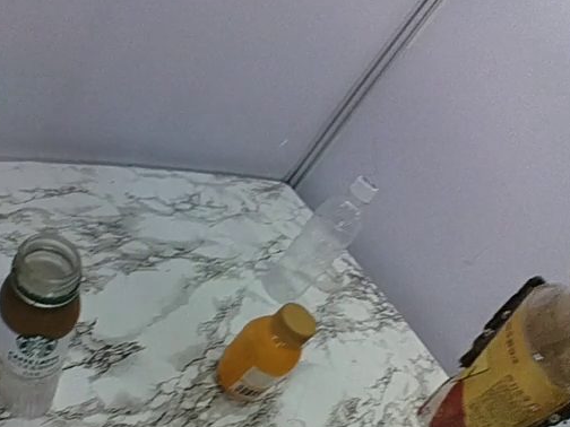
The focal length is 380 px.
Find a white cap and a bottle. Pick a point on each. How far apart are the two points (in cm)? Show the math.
White cap: at (362, 190), depth ≈ 45.9 cm
Bottle: at (264, 351), depth ≈ 34.8 cm
Gap in the image plane ≈ 21.6 cm
Depth gap = 45.9 − 34.8 = 11.1 cm
Straight-line distance = √(gap in the image plane² + depth gap²) = √(21.6² + 11.1²) = 24.3 cm
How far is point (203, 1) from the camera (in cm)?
46.1
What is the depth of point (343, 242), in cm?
49.4
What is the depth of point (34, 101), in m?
0.434
